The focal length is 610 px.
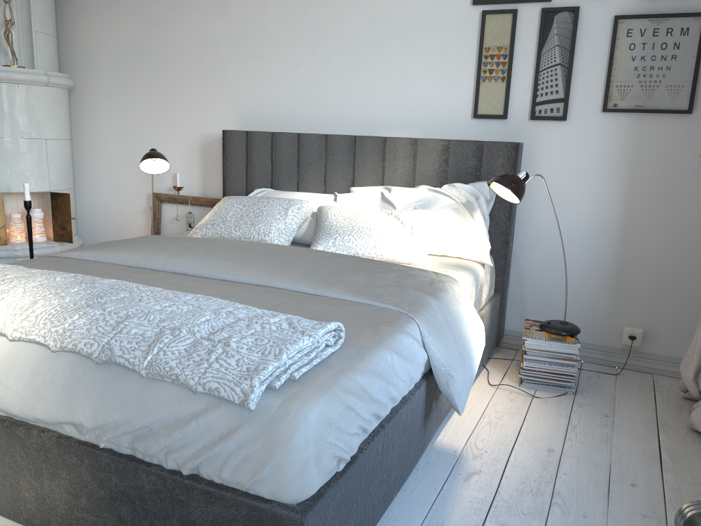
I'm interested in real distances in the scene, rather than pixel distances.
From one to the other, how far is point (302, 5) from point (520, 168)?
150 cm

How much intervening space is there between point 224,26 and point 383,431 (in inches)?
111

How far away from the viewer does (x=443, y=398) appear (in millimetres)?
2174

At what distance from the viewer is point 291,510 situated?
47.4 inches

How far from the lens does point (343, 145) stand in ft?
10.5

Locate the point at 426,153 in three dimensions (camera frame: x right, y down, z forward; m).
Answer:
(0.38, -0.60, 3.02)

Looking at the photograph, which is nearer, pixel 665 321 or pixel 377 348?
pixel 377 348

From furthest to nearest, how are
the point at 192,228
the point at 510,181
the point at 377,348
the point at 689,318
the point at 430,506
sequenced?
the point at 192,228
the point at 689,318
the point at 510,181
the point at 430,506
the point at 377,348

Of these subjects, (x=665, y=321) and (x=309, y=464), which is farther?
(x=665, y=321)

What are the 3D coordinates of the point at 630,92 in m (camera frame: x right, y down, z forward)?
(1.26, -0.82, 2.74)

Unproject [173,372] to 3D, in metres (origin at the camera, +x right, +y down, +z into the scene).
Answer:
(-0.37, 0.21, 1.27)

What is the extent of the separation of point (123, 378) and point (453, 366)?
0.96 meters

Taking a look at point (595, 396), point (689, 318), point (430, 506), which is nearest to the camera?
point (430, 506)

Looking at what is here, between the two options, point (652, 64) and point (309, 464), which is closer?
point (309, 464)

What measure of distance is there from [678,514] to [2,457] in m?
1.79

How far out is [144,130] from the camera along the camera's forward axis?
12.9 ft

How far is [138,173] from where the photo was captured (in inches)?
158

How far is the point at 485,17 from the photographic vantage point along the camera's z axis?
2924mm

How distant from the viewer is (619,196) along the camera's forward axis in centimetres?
285

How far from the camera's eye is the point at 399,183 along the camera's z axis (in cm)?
310

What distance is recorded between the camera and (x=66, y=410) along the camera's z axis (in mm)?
1360

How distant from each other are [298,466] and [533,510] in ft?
2.99

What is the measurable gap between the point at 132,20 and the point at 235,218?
1890 millimetres
